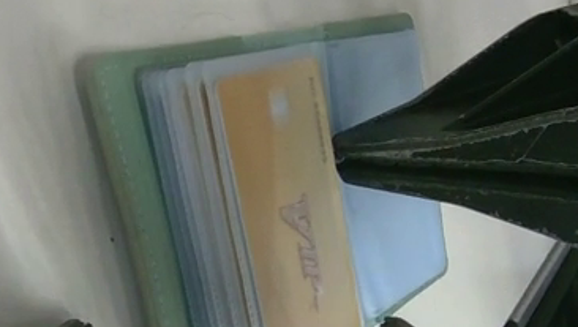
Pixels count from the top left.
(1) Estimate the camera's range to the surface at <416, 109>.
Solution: 0.221 metres
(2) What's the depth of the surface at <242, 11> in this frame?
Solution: 0.198 metres
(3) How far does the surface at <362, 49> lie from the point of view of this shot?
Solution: 0.236 metres
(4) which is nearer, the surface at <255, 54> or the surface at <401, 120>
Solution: the surface at <255, 54>
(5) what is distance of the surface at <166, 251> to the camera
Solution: 0.160 metres
